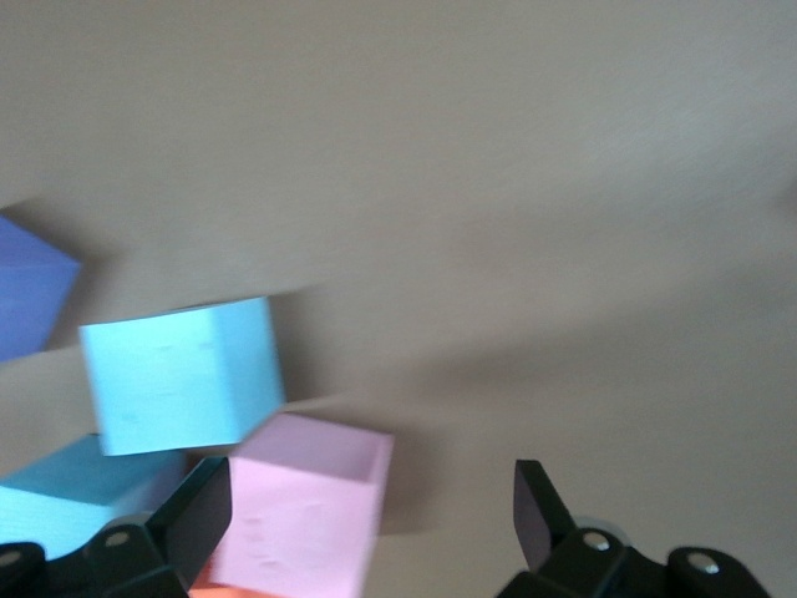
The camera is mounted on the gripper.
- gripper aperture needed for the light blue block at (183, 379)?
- The real-world width of the light blue block at (183, 379) is close to 60 mm.
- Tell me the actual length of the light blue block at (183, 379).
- The longest measurement of the light blue block at (183, 379) is around 87 mm.
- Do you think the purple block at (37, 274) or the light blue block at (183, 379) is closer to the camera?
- Looking at the purple block at (37, 274) and the light blue block at (183, 379), the camera sits closer to the light blue block.
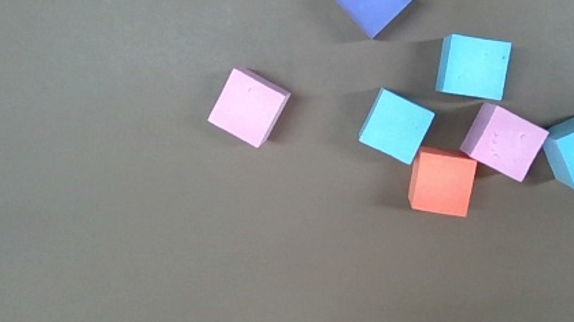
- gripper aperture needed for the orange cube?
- The real-world width of the orange cube is close to 64 mm.
